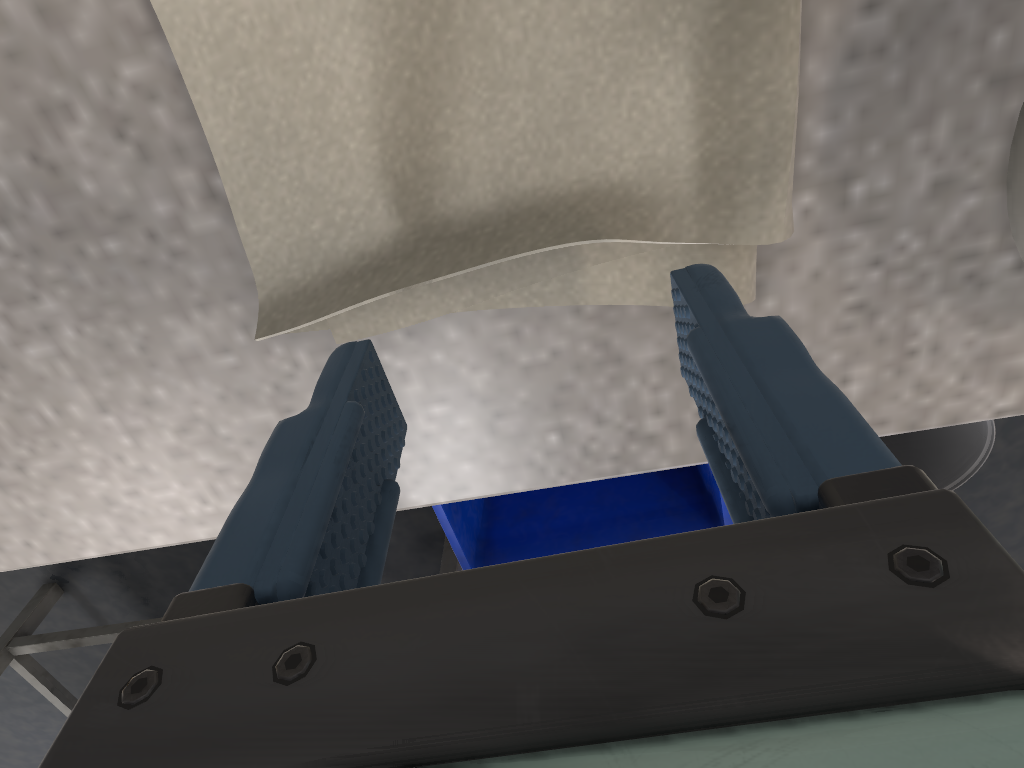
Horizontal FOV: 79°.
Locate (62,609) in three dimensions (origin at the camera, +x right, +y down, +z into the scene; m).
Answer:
(-1.215, 0.609, 1.677)

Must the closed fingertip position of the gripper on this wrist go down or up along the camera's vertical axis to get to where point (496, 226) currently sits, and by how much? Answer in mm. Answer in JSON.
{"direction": "up", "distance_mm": 36}

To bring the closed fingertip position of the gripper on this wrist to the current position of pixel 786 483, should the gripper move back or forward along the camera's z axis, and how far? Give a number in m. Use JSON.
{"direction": "back", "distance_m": 0.072}

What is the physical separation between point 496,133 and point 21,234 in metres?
0.145

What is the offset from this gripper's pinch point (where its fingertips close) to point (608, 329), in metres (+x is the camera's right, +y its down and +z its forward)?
(0.026, -0.010, 0.043)

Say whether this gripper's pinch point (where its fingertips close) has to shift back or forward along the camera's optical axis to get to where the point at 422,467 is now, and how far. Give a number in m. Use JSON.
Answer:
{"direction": "forward", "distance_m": 0.076}

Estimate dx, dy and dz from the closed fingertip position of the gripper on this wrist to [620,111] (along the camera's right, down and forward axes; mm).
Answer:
(24, -62, 5)

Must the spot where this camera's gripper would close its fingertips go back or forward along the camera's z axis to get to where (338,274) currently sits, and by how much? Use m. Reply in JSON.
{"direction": "forward", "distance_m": 0.026}

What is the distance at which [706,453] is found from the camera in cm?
12.4

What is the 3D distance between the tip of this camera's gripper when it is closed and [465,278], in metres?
0.041

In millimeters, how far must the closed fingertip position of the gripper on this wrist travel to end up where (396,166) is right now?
63

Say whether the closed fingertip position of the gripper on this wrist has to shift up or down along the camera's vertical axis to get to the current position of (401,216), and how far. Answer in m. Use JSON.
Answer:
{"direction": "up", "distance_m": 0.039}

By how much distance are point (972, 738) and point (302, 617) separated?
6.1 centimetres

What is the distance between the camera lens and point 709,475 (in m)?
1.128

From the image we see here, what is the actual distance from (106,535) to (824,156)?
291 mm

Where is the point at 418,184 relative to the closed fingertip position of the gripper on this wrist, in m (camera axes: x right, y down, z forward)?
(-0.029, -0.047, 0.015)

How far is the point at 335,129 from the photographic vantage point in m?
0.161

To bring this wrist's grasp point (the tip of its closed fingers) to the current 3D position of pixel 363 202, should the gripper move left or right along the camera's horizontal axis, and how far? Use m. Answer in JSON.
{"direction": "left", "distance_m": 0.045}

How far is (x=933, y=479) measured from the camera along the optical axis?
3.423ft

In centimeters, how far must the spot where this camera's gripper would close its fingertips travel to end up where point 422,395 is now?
6.9
